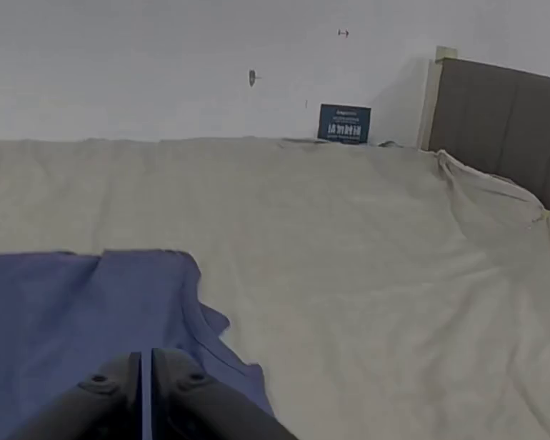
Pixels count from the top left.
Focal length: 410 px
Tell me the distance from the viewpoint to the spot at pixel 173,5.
Somewhere near 95.1 centimetres.
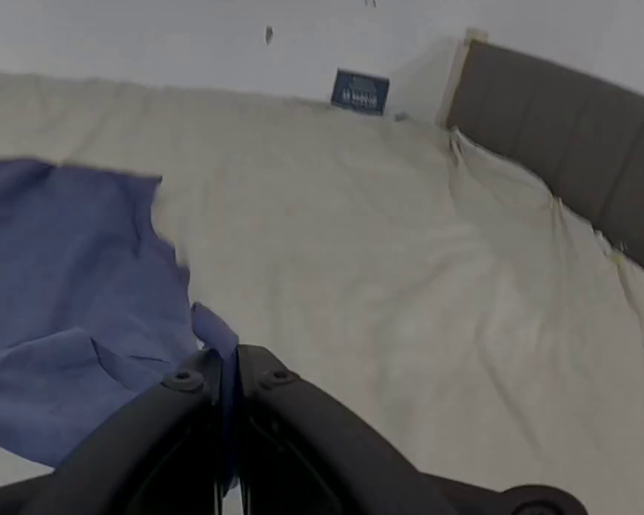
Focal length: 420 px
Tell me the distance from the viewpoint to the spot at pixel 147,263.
Somewhere near 35.9 centimetres.
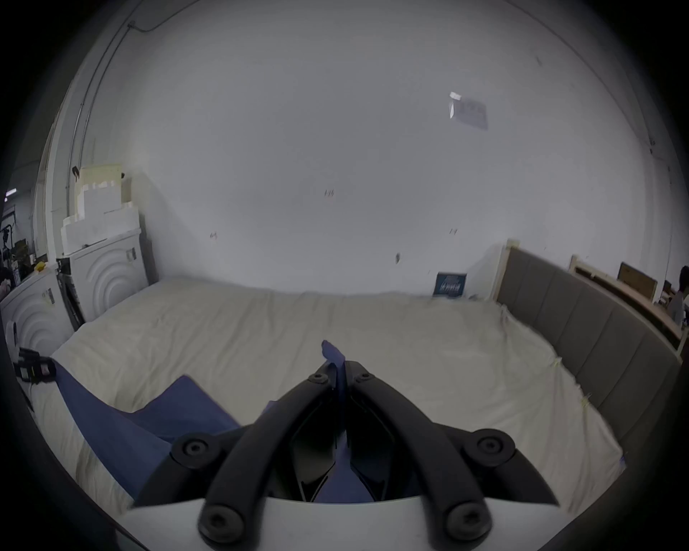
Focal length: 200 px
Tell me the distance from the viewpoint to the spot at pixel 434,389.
Somewhere near 43.7 centimetres.
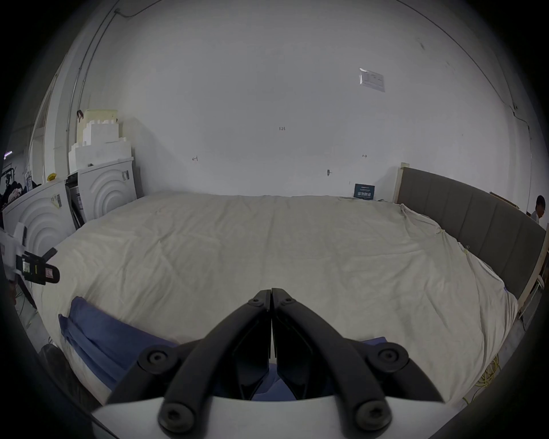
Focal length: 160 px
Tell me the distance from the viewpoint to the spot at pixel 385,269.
Somewhere near 38.9 centimetres.
